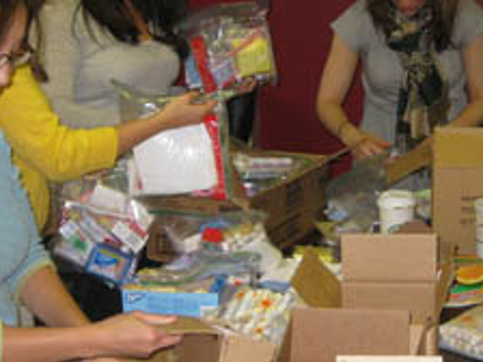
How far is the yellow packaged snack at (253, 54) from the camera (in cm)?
251.6
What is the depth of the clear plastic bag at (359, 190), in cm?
270.9
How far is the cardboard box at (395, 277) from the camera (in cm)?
180.2
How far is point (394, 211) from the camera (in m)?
2.375
